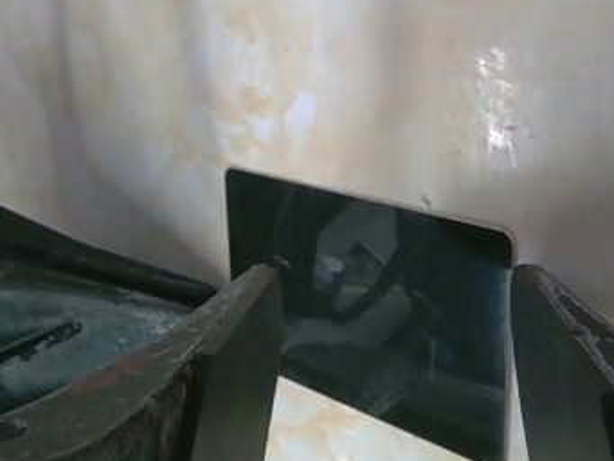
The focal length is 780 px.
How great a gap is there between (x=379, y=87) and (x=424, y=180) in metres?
0.022

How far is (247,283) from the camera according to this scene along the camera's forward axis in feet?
0.436

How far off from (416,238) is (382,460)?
59mm

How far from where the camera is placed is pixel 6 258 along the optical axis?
0.681 feet

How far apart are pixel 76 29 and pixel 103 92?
0.069 feet

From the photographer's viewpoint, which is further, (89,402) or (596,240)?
(596,240)

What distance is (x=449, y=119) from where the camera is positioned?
0.496 feet

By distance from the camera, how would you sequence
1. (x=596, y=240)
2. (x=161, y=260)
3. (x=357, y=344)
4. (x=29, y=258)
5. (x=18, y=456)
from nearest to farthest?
(x=18, y=456) → (x=596, y=240) → (x=357, y=344) → (x=29, y=258) → (x=161, y=260)

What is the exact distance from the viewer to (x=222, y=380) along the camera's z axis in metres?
0.103

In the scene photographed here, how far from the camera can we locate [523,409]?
0.480ft

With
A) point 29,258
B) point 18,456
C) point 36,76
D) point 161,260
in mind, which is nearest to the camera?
point 18,456

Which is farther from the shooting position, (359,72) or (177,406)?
(359,72)

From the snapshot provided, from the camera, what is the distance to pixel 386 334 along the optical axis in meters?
0.179

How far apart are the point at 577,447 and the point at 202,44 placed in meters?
0.141

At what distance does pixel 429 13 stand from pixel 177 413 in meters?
0.095

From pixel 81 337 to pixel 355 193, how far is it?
0.270 feet

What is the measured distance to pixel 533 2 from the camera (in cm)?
13.2

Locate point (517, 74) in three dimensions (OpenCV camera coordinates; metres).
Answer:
(0.039, -0.029, 0.138)

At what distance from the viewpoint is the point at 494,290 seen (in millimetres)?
154

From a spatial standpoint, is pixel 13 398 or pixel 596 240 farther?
pixel 13 398

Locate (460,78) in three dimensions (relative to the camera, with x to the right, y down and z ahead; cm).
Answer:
(3.0, -2.9, 14.7)

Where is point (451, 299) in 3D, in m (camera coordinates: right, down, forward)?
(0.031, 0.015, 0.163)

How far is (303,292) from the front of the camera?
19.5 centimetres
